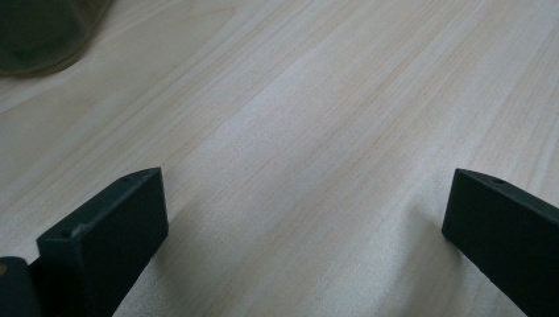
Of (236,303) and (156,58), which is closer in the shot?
(236,303)

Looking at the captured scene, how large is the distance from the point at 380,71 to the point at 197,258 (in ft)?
0.357

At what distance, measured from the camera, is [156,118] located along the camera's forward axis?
0.118 m

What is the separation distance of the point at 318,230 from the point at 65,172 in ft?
0.317

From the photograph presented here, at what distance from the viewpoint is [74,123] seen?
0.117m

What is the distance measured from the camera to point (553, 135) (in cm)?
11.4

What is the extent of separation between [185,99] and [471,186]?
0.108 metres

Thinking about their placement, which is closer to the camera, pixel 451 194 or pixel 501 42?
pixel 451 194

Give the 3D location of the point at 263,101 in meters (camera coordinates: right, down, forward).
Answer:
(-0.006, -0.024, 0.122)

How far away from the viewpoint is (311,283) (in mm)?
90

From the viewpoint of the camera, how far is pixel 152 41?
13.9 centimetres

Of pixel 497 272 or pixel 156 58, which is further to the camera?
pixel 156 58

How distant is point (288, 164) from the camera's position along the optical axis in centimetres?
10.8

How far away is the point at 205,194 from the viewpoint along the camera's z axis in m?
0.103

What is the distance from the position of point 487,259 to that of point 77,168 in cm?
13.6

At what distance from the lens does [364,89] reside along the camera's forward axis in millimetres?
125

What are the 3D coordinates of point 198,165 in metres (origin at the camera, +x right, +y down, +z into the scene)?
(-0.030, 0.003, 0.108)
